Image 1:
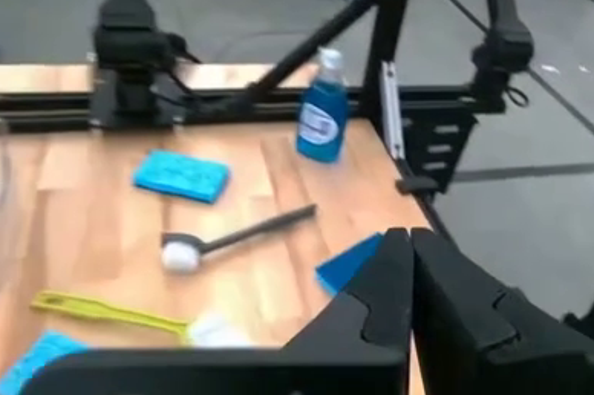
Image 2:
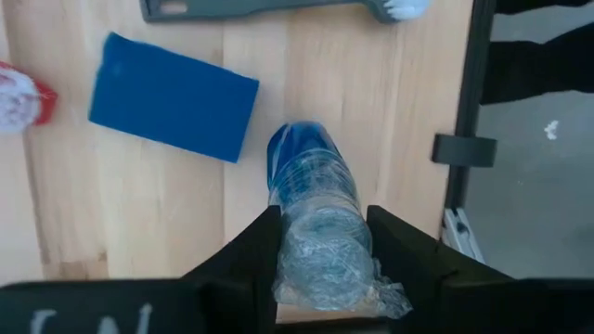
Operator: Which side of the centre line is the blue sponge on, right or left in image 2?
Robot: left
